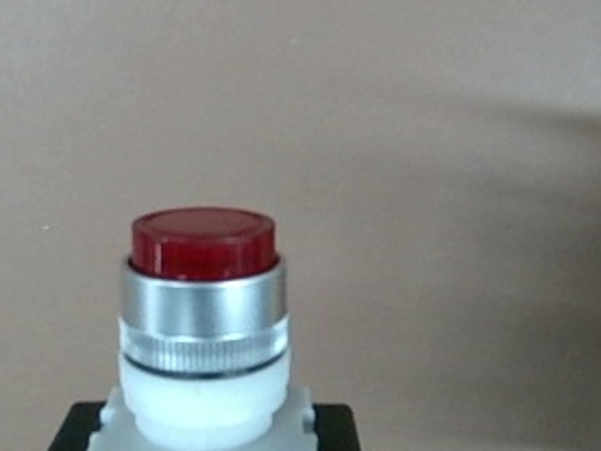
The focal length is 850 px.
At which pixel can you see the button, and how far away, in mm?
[201,360], 130 mm

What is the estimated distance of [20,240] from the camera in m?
0.40

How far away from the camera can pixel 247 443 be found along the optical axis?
0.451 feet

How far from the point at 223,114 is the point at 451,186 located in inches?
4.60

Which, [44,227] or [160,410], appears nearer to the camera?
[160,410]

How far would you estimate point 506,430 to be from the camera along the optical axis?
1.453 feet

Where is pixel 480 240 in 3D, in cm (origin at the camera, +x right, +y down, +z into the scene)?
(8.8, 0.7, 42.3)

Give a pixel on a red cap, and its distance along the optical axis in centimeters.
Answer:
[205,247], 12.8 centimeters

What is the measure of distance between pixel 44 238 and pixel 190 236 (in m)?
0.29

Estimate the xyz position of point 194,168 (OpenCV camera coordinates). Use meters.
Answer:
(-0.051, -0.027, 0.403)

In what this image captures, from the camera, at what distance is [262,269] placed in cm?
13.4

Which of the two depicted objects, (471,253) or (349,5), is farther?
(471,253)

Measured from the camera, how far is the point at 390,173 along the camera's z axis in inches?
16.25

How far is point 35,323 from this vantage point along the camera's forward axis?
40.9cm

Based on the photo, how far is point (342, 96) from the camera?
40.4 cm

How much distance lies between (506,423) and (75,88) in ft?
0.89

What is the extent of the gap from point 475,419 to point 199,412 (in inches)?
13.08

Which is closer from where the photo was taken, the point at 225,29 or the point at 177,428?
the point at 177,428

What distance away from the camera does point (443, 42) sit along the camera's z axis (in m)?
0.40
